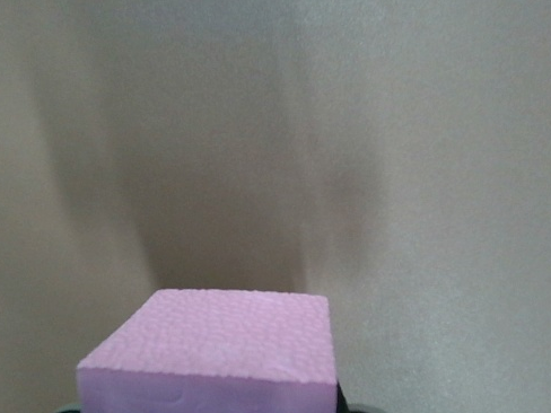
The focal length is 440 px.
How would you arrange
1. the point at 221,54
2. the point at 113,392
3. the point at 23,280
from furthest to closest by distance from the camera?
1. the point at 23,280
2. the point at 221,54
3. the point at 113,392

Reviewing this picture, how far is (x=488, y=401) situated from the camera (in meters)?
0.191

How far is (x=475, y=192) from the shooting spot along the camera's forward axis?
180mm

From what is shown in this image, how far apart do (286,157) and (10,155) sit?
0.428 feet

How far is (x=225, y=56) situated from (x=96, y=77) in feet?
0.192

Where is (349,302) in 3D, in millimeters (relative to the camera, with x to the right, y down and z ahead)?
(33, 43, 192)

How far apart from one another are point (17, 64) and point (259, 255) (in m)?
0.139

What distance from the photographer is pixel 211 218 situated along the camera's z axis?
195mm

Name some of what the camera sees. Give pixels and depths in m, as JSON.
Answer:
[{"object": "pink block", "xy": [218, 386], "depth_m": 0.095}]

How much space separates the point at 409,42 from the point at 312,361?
13.1cm

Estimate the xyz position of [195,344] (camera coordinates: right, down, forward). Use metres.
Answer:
(-0.020, 0.036, 0.110)

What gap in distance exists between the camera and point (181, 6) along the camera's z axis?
7.23 inches

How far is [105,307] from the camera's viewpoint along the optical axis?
0.208 m

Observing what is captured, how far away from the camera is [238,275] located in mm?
197

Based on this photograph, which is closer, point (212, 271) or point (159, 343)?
point (159, 343)

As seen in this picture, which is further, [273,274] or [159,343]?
[273,274]

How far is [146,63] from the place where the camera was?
0.619 feet

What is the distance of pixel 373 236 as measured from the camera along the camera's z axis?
187 mm
